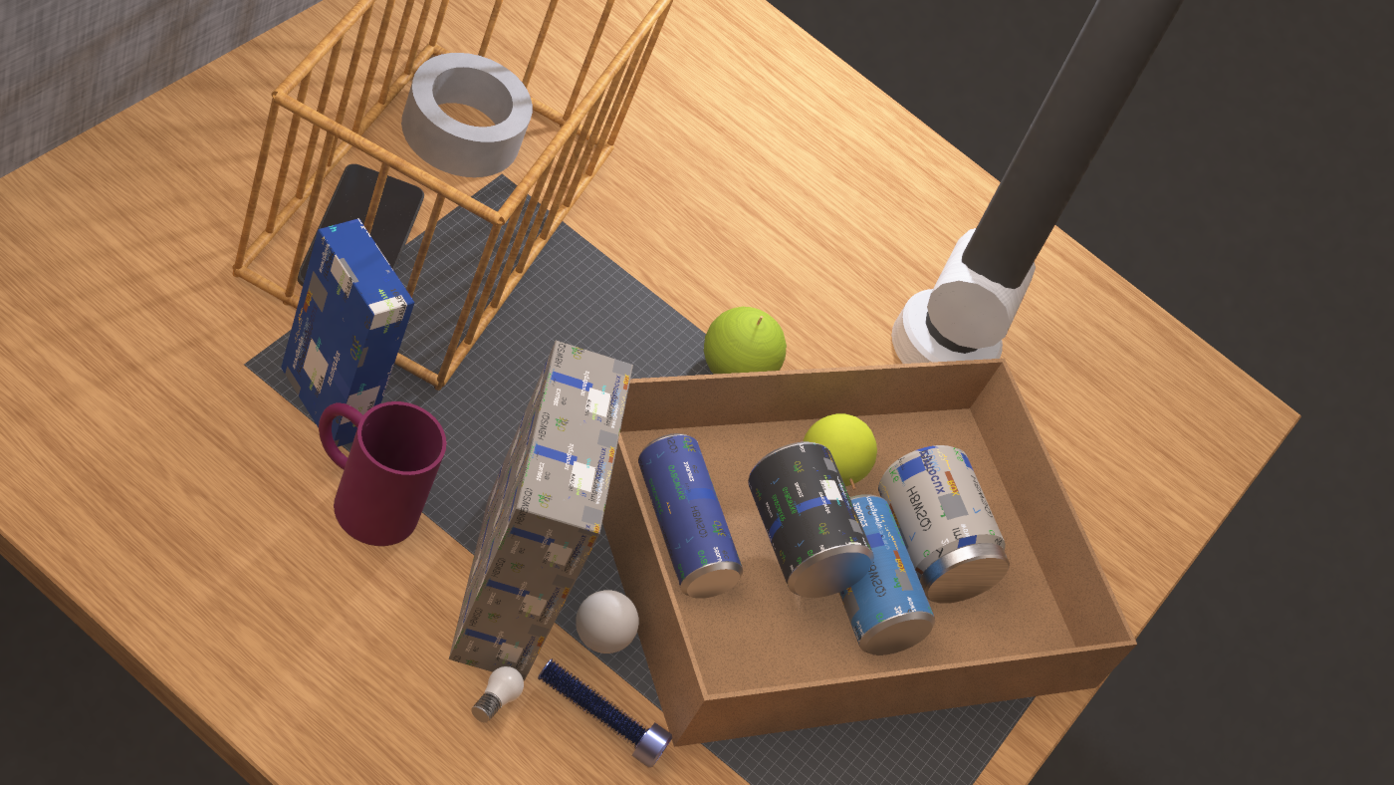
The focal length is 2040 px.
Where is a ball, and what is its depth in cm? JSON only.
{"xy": [606, 622], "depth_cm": 158.5}
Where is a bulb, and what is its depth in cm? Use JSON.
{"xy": [498, 692], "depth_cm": 154.3}
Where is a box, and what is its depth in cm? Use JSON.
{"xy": [543, 510], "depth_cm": 142.1}
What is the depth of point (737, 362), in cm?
178.8
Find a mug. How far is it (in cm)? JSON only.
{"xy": [376, 488], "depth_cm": 155.7}
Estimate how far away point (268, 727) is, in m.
1.491
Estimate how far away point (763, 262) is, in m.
1.943
